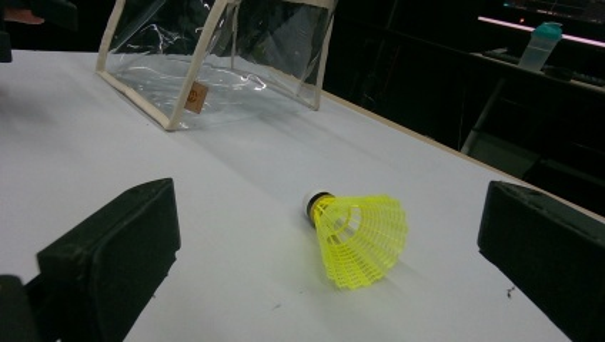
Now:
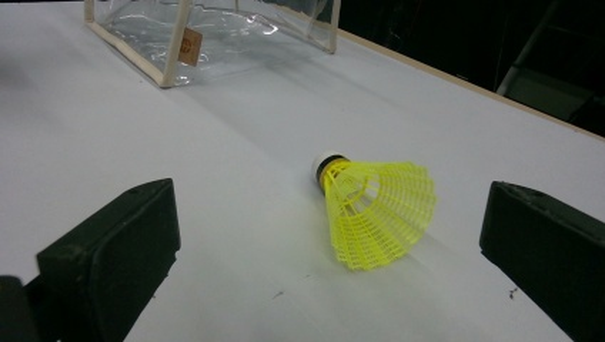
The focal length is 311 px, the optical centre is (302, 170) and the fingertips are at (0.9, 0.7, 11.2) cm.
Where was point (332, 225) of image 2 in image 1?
[322, 248]
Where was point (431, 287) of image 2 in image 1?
[406, 304]
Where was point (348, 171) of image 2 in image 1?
[336, 203]
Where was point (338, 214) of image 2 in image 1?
[327, 241]
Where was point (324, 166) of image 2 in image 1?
[314, 201]
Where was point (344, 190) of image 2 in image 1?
[333, 216]
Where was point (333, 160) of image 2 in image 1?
[321, 196]
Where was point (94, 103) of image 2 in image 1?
[106, 140]
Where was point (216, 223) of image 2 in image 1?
[217, 245]
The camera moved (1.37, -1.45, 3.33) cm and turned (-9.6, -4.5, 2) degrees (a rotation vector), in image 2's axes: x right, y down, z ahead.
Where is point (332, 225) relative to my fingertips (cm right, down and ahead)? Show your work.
In image 1: (322, 248)
Lens distortion: small
With the camera's turn undone = (322, 248) rotated by (9.6, 4.5, -2) degrees = (348, 194)
Disparity in y = 194 - 225 = -31 px
Pixels from centre = 194 - 170 = 24 px
Depth = (focal length · move down - pixels from centre · move ahead) / disparity = (311 · (-1.45) - 24 · 3.33) / (-31) = (-450.95 - 79.92) / (-31) = -530.87 / (-31) = 17.1 cm
Right of the camera = (x - centre x) · depth / focal length = (332 - 302) · 17.1 / 311 = 1.6 cm
Down from the camera = (y - centre y) · depth / focal length = (225 - 170) · 17.1 / 311 = 3.0 cm
Offset = (right, down, depth) - fingertips = (1.6, 3.0, 17.1) - (0.9, 0.7, 11.2) = (0.7, 2.3, 5.9) cm
Between the fingers? no
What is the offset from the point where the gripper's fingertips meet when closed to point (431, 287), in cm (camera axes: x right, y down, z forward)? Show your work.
In image 1: (406, 304)
Lens distortion: small
With the camera's turn undone = (406, 304) rotated by (9.6, 4.5, -2) degrees = (431, 245)
Disparity in y = 245 - 287 = -42 px
Pixels from centre = 245 - 170 = 75 px
Depth = (focal length · move down - pixels from centre · move ahead) / disparity = (311 · (-1.45) - 75 · 3.33) / (-42) = (-450.95 - 249.75) / (-42) = -700.7 / (-42) = 16.7 cm
Right of the camera = (x - centre x) · depth / focal length = (431 - 302) · 16.7 / 311 = 6.9 cm
Down from the camera = (y - centre y) · depth / focal length = (287 - 170) · 16.7 / 311 = 6.3 cm
Offset = (right, down, depth) - fingertips = (6.9, 6.3, 16.7) - (0.9, 0.7, 11.2) = (6.0, 5.6, 5.5) cm
Between the fingers? no
